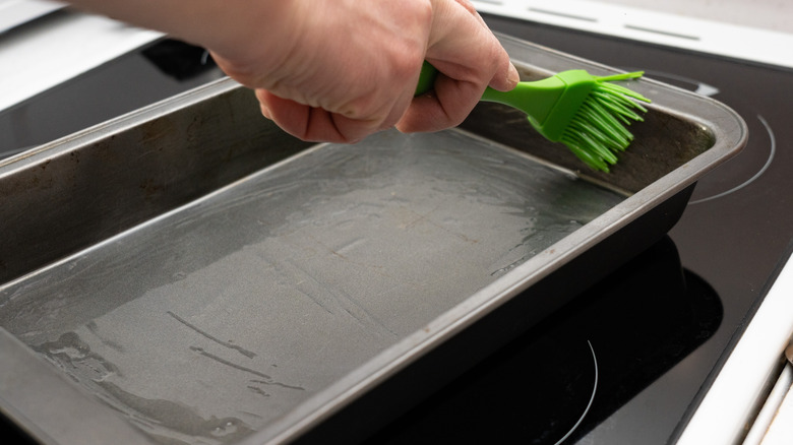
From where the picture was taken, the brush bristles is about 54.0 centimeters away.
Along the camera's viewing axis, the green silicone brush is 54.5 centimeters out.
The longest measurement of the brush bristles is around 4.8 centimeters.
